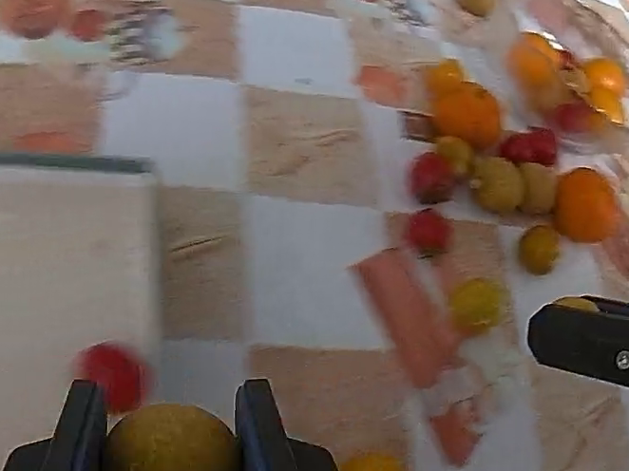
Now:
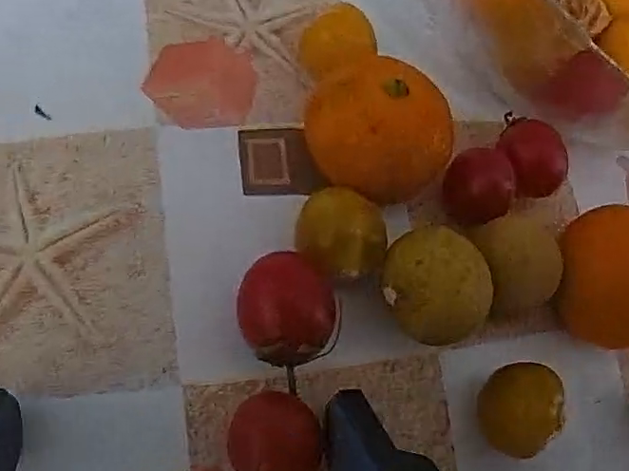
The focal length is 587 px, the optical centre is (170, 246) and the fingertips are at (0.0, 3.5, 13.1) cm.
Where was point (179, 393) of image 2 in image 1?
[380, 213]
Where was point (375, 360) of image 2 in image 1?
[469, 219]
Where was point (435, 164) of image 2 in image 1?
[495, 134]
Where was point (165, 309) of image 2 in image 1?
[371, 176]
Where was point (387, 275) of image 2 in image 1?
[474, 174]
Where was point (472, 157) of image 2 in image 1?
[512, 138]
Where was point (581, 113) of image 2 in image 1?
[571, 132]
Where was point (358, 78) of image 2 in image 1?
[459, 87]
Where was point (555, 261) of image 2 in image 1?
[552, 187]
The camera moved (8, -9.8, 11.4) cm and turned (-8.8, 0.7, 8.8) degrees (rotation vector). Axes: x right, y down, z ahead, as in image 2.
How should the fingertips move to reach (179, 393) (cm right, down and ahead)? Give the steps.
Match in image 1: (380, 213)
Lens distortion: small
Corrected for the turn = (380, 213) rotated by (8.8, -0.7, -8.8) degrees = (362, 90)
Parallax in y = 90 − 393 = -303 px
Pixels from centre = 90 − 246 = -156 px
Depth = (focal length × move down − pixels from centre × move ahead) / parallax = (587 × (-9.8) − (-156) × 11.4) / (-303) = (-5752.6 − (-1778.4)) / (-303) = -3974.2 / (-303) = 13.1 cm
Right of the camera = (x − centre x) × depth / focal length = (179 − 170) × 13.1 / 587 = 0.2 cm
Down from the camera = (y − centre y) × depth / focal length = (393 − 246) × 13.1 / 587 = 3.3 cm
From the fingertips = (right, down, depth) − fingertips = (0.2, 3.3, 13.1) − (0.0, 3.5, 13.1) = (0.2, -0.2, 0.0) cm
If I closed now, would that point be between the fingertips? yes
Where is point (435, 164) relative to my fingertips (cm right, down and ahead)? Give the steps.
Match in image 1: (495, 134)
Lens distortion: too large to triangulate
Estimated depth ≈ 12.6 cm
Right of the camera ≈ 6.2 cm
Down from the camera ≈ -1.9 cm
From the fingertips = (right, down, depth) − fingertips = (6.2, -1.9, 12.6) − (0.0, 3.5, 13.1) = (6.2, -5.4, -0.5) cm
If I closed now, would that point be between the fingertips? no
